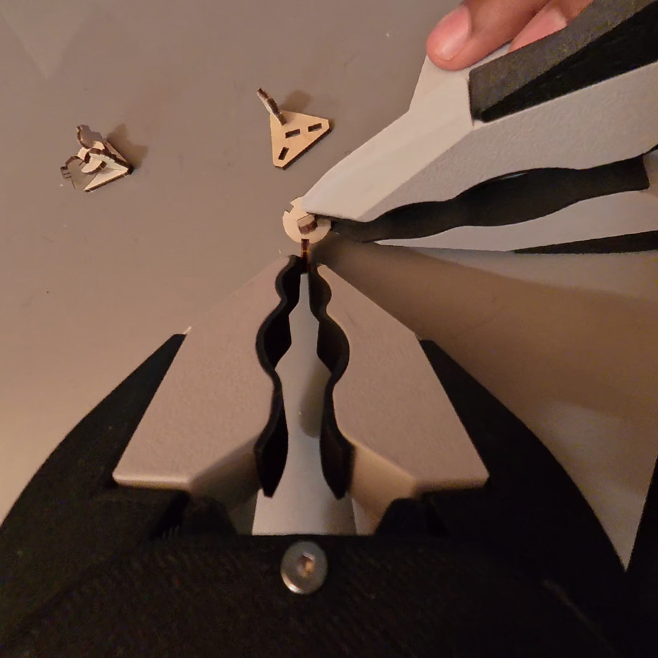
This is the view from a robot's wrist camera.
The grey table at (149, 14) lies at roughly 20.2 cm from the camera.
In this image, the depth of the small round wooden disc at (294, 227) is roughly 13.7 cm.
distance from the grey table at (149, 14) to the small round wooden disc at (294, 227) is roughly 17.9 cm
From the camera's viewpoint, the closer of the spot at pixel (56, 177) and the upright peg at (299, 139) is the upright peg at (299, 139).
